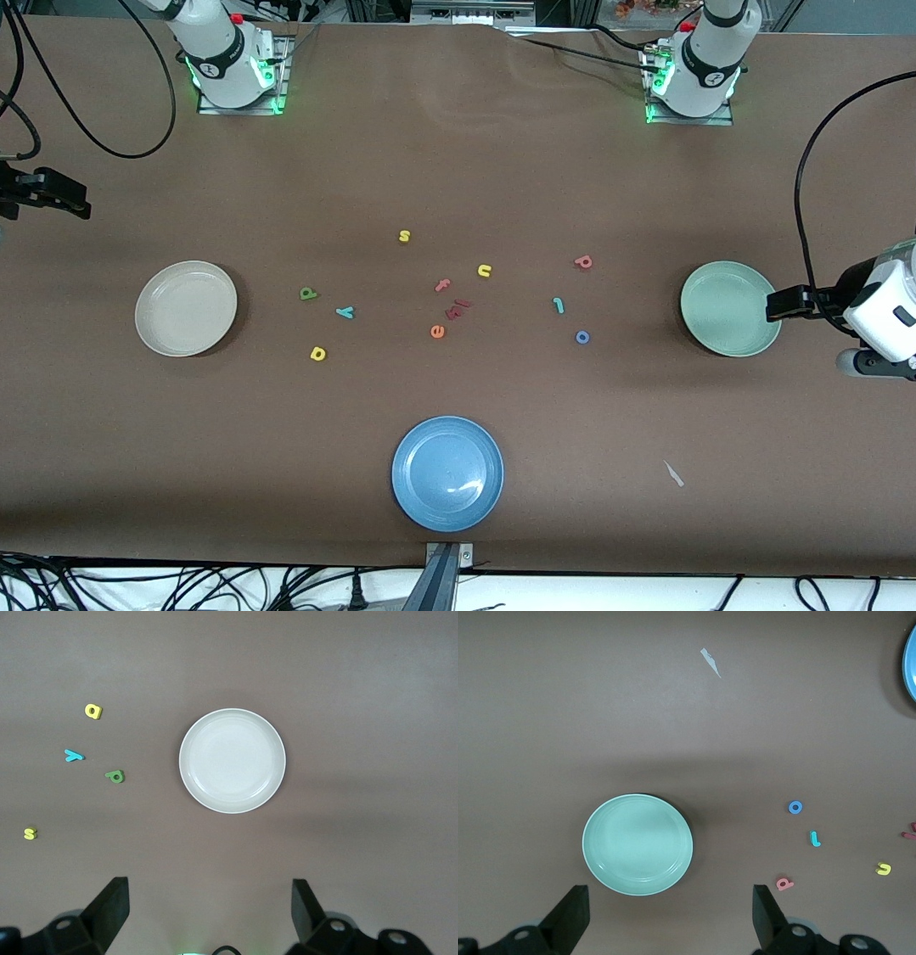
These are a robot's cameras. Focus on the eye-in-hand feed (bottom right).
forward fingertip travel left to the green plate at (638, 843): 13.6 in
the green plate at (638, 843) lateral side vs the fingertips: left
